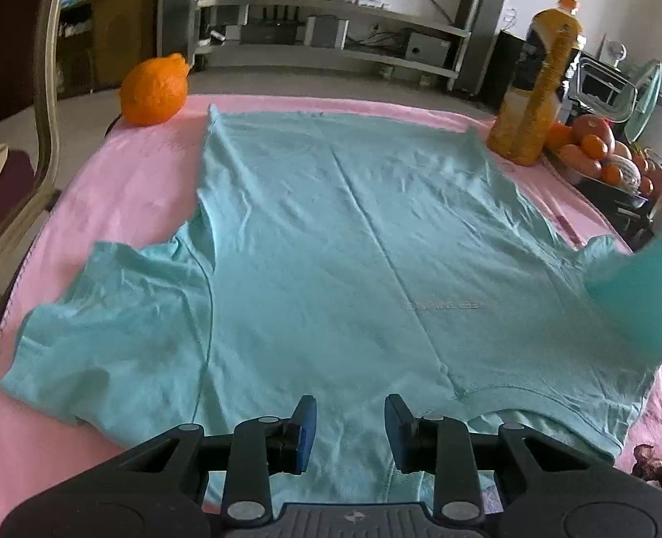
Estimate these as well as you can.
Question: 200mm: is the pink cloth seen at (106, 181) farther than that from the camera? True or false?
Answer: true

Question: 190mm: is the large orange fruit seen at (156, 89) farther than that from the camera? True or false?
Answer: true

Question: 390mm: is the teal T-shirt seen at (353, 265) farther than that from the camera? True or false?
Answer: false

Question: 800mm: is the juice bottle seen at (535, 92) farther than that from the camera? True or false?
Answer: false

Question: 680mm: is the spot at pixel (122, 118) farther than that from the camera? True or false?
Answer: false

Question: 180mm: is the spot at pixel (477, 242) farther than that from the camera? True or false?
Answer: true

